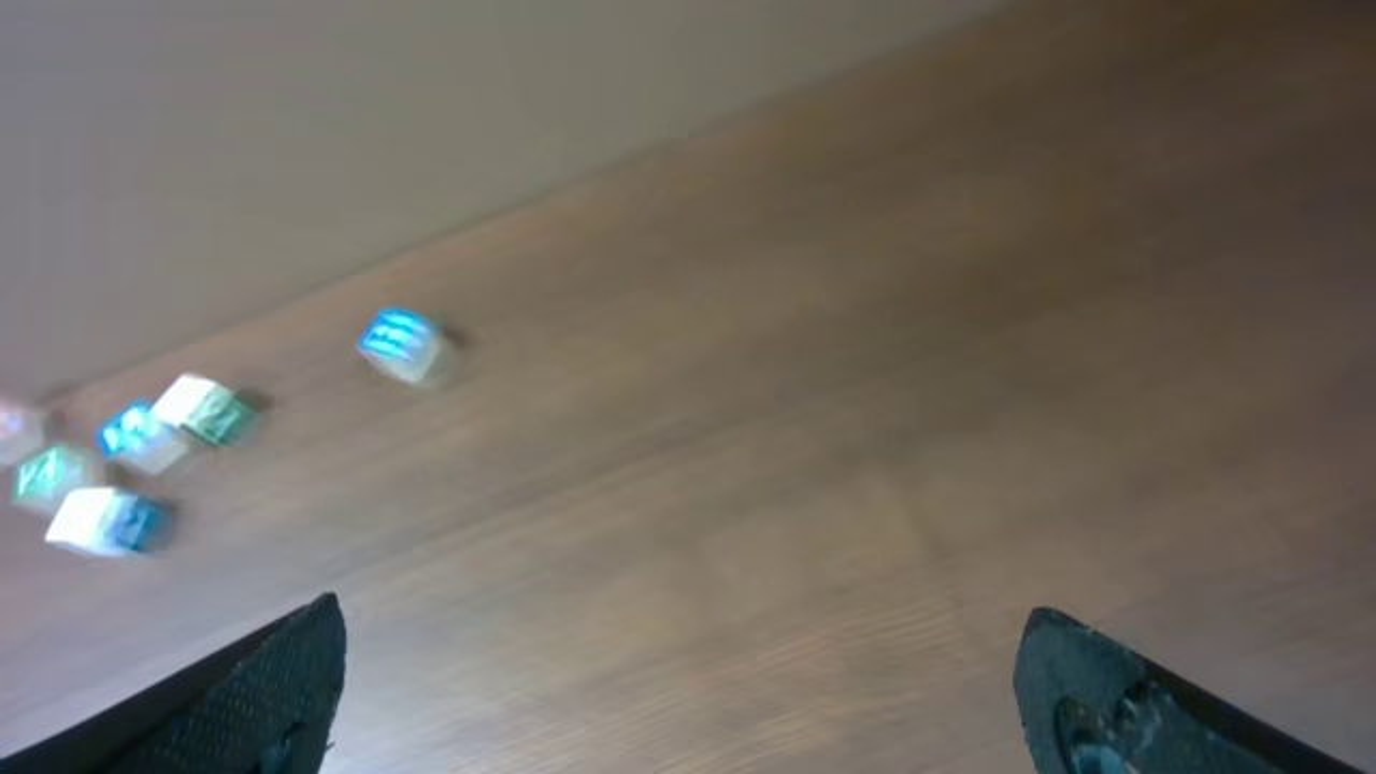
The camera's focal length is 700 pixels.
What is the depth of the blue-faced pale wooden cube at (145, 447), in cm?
40.4
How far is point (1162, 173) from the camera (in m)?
0.399
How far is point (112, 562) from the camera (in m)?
0.403
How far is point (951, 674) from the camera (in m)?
0.279
